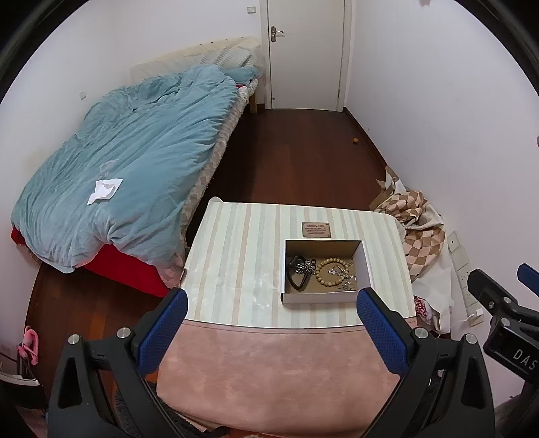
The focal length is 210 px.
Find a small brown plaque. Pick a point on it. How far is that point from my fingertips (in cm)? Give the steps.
Where the fingertips would meet: at (270, 282), depth ~ 13.1 cm
Small brown plaque: at (316, 229), depth ~ 53.6 cm
Ahead = object depth - fingertip depth = 53.6 - 13.1 = 40.5 cm
Right of the fingertips ~ 11.9 cm
Down from the fingertips ~ -3.1 cm
Straight-line distance = sqrt(ahead**2 + right**2 + down**2) = sqrt(40.5**2 + 11.9**2 + (-3.1)**2) = 42.3 cm
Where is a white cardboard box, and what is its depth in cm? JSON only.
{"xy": [364, 267], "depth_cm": 40.4}
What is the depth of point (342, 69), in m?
1.688
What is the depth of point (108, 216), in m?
0.393
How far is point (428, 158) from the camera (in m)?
0.830
